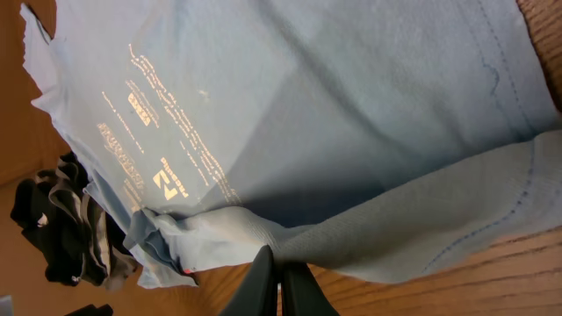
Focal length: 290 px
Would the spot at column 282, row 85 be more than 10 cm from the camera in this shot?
Yep.
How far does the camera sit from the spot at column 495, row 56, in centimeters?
11.6 cm.
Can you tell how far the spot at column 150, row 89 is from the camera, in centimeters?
29.9 cm.
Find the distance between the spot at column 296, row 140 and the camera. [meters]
0.202 m.
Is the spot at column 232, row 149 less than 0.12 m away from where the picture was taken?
Nope.
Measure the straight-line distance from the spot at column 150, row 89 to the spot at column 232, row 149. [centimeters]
12.2 cm.
